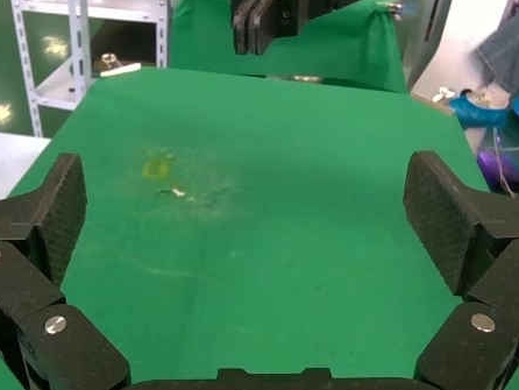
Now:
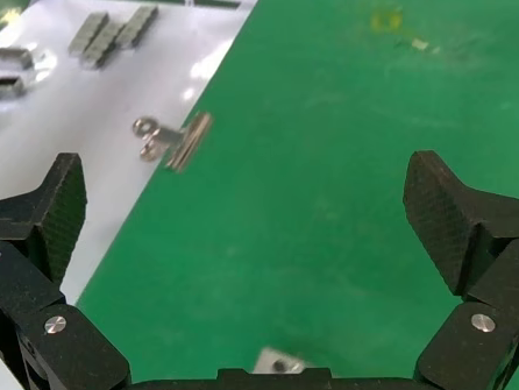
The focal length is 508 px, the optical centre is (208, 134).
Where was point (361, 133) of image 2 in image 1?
[105, 285]
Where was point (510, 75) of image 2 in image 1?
[244, 223]
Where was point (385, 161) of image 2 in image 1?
[120, 313]
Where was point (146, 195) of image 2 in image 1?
out of view
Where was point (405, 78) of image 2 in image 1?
[158, 227]
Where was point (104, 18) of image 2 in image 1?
out of view
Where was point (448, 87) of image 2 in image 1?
[191, 236]
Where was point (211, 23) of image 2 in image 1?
[20, 153]
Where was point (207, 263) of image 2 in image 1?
out of view
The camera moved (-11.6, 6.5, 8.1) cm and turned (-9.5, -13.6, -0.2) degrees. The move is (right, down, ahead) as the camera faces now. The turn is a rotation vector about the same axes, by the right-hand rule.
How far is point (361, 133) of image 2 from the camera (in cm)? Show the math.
Same point in image 1: (105, 285)
Lens distortion: small
Corrected for the turn = (105, 285) rotated by (9.5, 13.6, 0.2) degrees = (228, 194)
Shift in x = 228 − 361 = -133 px
Pixels from centre = 228 − 208 = 20 px
Depth = (focal length × move right − pixels from centre × move ahead) / shift = (508 × (-11.6) − 20 × 8.1) / (-133) = (-5892.8 − 162) / (-133) = -6054.8 / (-133) = 45.5 cm
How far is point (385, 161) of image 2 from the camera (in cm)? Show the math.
Same point in image 1: (120, 313)
Lens distortion: small
Corrected for the turn = (120, 313) rotated by (9.5, 13.6, 0.2) degrees = (242, 221)
Shift in x = 242 − 385 = -143 px
Pixels from centre = 242 − 208 = 34 px
Depth = (focal length × move right − pixels from centre × move ahead) / shift = (508 × (-11.6) − 34 × 8.1) / (-143) = (-5892.8 − 275.4) / (-143) = -6168.2 / (-143) = 43.1 cm
